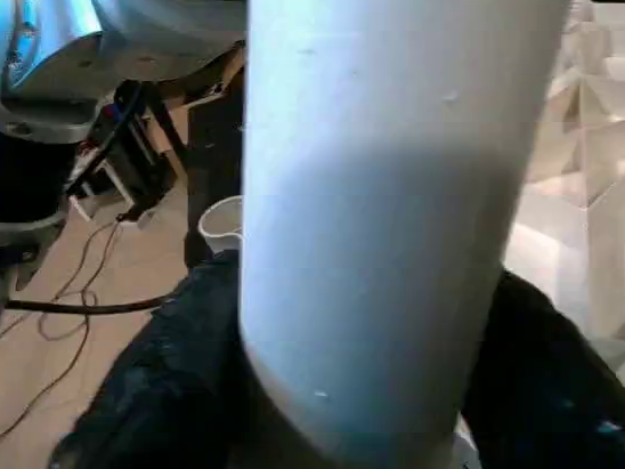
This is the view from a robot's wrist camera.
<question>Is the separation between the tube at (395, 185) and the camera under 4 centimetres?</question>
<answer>Nope.</answer>
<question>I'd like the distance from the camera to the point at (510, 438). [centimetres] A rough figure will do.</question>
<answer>7 centimetres.</answer>
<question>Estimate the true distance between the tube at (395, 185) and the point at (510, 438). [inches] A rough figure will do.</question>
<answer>2 inches.</answer>
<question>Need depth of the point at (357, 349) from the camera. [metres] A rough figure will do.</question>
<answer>0.06 metres.</answer>
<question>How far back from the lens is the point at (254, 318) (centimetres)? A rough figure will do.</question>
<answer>7 centimetres.</answer>
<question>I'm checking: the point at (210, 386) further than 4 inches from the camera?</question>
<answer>Nope.</answer>
